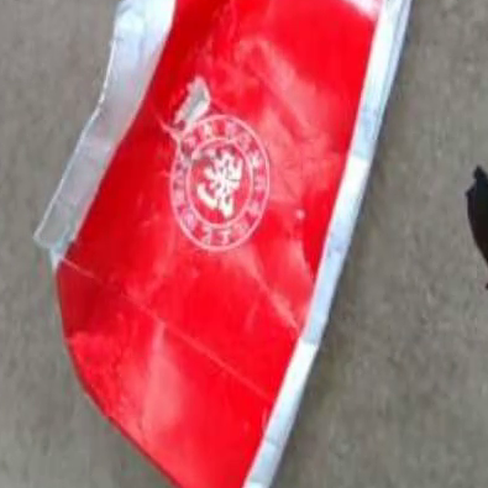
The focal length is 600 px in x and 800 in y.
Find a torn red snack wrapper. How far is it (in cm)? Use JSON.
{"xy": [199, 222], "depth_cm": 21.3}
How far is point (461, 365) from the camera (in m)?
0.18
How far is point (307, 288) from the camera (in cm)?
19.8
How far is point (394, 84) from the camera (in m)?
0.21
